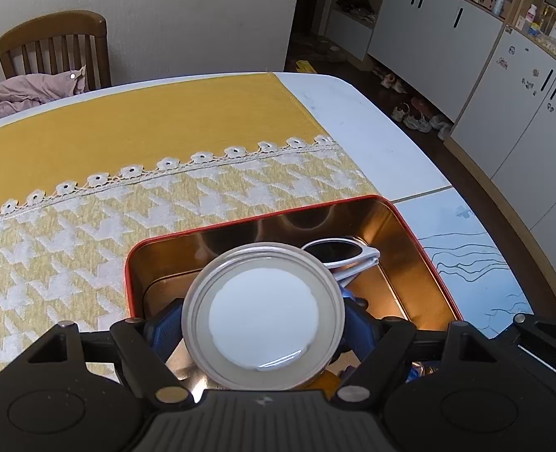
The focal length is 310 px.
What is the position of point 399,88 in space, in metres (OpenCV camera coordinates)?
(0.943, -1.060, 2.095)

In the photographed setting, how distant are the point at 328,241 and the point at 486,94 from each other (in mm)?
1862

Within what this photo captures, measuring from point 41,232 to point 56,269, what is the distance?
0.04m

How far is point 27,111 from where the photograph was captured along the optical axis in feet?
1.02

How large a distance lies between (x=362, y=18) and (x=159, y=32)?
2015mm

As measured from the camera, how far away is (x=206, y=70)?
1058mm

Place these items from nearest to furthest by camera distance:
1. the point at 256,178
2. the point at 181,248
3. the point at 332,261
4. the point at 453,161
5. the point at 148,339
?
1. the point at 148,339
2. the point at 181,248
3. the point at 332,261
4. the point at 256,178
5. the point at 453,161

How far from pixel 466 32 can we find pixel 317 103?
1.77 m

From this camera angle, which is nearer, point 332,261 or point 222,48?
point 332,261

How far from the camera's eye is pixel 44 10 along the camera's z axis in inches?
22.41

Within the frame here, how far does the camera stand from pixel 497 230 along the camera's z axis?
1.44m

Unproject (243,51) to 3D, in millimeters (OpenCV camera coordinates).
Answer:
(-127, -674, 1056)

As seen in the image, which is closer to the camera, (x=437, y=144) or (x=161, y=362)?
(x=161, y=362)

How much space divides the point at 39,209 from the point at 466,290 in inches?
16.51

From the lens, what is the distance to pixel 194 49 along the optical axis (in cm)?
96.9

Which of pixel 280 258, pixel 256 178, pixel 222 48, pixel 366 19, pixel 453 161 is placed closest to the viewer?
pixel 280 258

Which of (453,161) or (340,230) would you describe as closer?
(340,230)

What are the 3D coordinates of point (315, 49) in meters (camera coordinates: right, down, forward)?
(0.341, -1.533, 2.364)

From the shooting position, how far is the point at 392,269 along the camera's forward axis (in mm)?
229

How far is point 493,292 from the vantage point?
0.868ft

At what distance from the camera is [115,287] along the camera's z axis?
20.5 centimetres

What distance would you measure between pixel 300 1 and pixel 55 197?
2941mm

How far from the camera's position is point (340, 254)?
0.22 m
